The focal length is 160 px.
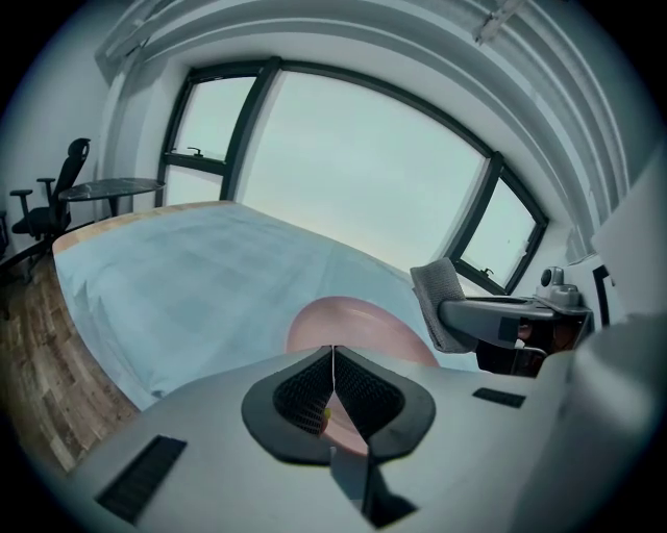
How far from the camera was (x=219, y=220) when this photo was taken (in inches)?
17.43

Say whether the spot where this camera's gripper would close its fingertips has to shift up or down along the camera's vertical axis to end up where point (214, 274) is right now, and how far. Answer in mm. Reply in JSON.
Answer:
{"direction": "up", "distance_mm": 40}

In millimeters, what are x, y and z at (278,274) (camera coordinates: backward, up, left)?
(-326, -16, 120)

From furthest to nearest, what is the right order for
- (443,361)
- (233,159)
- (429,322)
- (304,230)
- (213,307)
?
1. (233,159)
2. (304,230)
3. (443,361)
4. (213,307)
5. (429,322)

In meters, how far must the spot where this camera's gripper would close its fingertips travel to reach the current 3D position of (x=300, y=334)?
0.110

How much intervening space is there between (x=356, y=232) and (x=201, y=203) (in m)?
0.885

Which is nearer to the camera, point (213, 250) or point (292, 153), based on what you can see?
point (213, 250)

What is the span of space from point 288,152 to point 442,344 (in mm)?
1199

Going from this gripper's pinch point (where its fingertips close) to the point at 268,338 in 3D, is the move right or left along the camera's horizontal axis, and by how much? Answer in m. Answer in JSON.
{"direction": "left", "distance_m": 0.094}

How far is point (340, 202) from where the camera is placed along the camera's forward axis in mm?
981

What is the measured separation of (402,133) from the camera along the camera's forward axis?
2.538 ft

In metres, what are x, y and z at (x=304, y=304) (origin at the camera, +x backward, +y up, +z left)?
(-0.277, -0.068, 0.054)

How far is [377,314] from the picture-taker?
30.9 cm

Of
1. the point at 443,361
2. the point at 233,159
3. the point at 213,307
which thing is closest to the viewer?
the point at 213,307

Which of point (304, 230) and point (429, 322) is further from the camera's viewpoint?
point (304, 230)

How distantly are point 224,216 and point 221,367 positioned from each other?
0.551 m

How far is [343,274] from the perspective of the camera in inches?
17.98

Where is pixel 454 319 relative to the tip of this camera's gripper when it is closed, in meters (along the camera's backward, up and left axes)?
(-0.012, 0.005, -0.103)

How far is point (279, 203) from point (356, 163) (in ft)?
1.890

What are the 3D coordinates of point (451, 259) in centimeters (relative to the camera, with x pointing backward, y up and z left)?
(-96.2, 5.1, -82.4)

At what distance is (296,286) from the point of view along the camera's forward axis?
31.3 centimetres

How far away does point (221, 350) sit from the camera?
14.2 centimetres

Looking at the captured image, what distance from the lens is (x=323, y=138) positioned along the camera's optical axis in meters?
0.836

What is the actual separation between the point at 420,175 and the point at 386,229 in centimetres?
42.8

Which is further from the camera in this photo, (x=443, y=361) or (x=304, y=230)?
(x=304, y=230)

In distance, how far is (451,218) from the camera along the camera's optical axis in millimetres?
937

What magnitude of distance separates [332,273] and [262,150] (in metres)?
1.063
